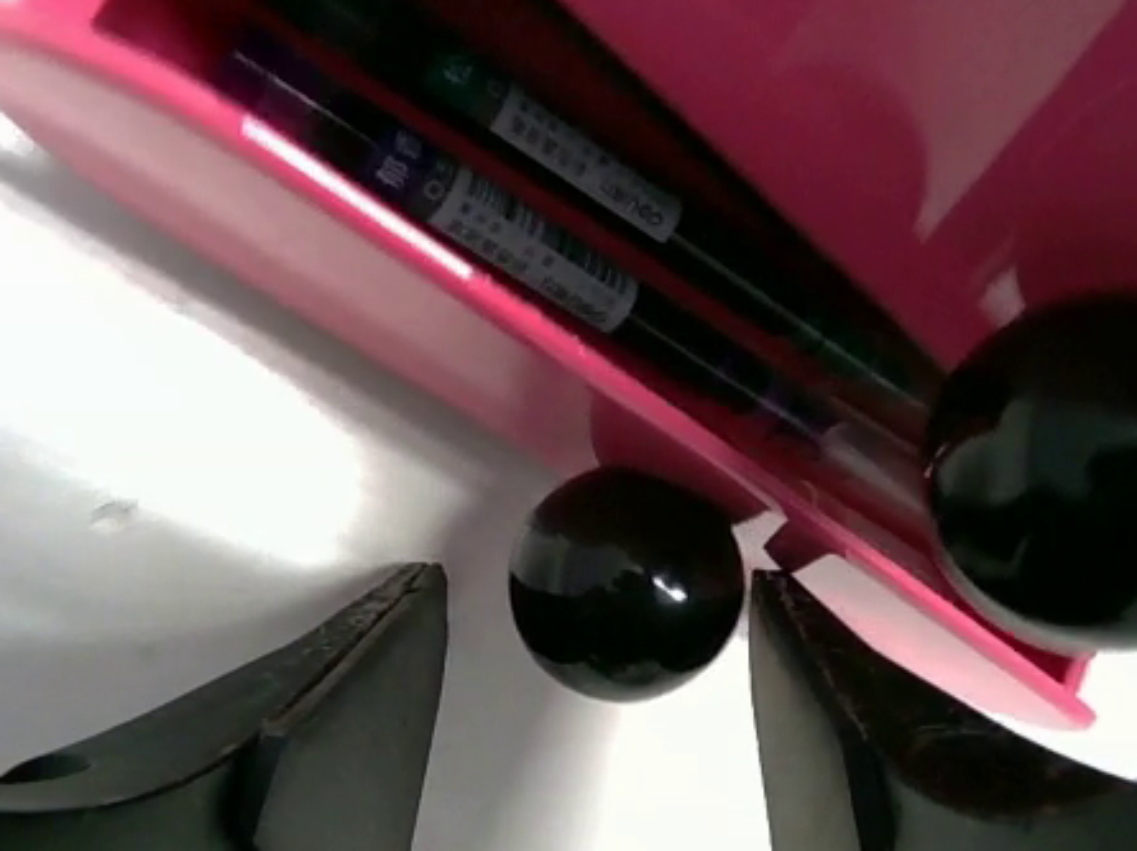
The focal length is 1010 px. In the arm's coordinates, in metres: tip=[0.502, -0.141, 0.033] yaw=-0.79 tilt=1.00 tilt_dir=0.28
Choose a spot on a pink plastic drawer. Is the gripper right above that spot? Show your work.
Pink plastic drawer: at (111, 47)
Spot straight below the gripper: (591, 590)
Offset right in the image: about -0.067 m
Offset up in the image: about 0.058 m
Image right, in the arm's axes = (cos(yaw), sin(yaw)) = (cos(-0.79), sin(-0.79)) = (0.704, -0.710)
Image up, in the arm's axes = (-sin(yaw), cos(yaw)) = (0.710, 0.704)
Move = offset right * image right + offset up * image up = -0.067 * (0.704, -0.710) + 0.058 * (0.710, 0.704) = (-0.006, 0.088) m
Goal = tip + move = (0.502, -0.141) + (-0.006, 0.088) = (0.496, -0.053) m
Distance to move = sqrt((-0.006)^2 + 0.088^2) = 0.088 m
Lined up (within 0.02 m)? 0.088 >= 0.02, so no
